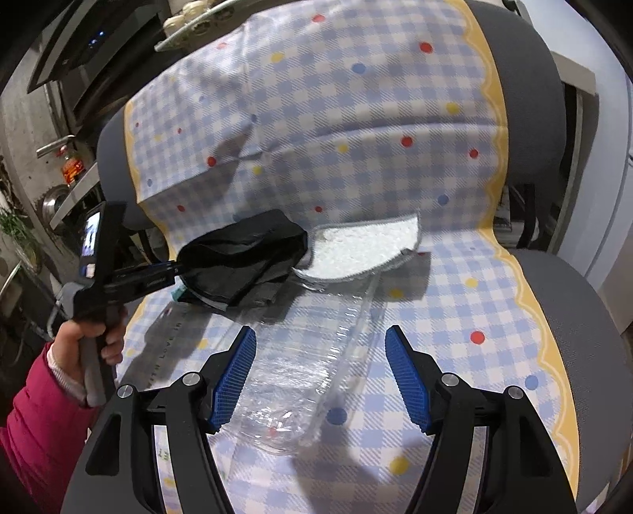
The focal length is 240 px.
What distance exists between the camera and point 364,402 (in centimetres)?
16.9

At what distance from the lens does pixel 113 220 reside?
16.9 centimetres

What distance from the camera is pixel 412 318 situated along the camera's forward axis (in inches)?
8.78

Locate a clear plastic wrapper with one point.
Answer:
[309,364]

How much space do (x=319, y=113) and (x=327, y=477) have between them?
0.330 metres

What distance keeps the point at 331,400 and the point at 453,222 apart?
0.871ft

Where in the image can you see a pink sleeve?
[47,418]

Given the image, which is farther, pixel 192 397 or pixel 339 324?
pixel 339 324

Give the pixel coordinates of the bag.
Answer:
(245,256)

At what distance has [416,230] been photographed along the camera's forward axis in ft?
0.808

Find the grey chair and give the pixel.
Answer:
(586, 315)

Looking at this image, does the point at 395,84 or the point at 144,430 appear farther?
the point at 395,84

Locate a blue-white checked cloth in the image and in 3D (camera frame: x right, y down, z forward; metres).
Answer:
(356, 118), at (0.039, -0.160, 0.221)

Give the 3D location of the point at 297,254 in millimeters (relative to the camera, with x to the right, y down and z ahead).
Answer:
(-24, -16, 267)

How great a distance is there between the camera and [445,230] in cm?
30.0

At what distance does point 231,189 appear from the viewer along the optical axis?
1.036ft

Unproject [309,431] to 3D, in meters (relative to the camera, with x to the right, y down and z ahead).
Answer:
(-0.008, 0.124, 0.156)

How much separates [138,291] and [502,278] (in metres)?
0.385

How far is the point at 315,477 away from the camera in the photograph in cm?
12.8

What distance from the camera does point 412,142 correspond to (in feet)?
0.740

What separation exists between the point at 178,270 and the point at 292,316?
147mm

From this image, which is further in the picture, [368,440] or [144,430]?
[368,440]
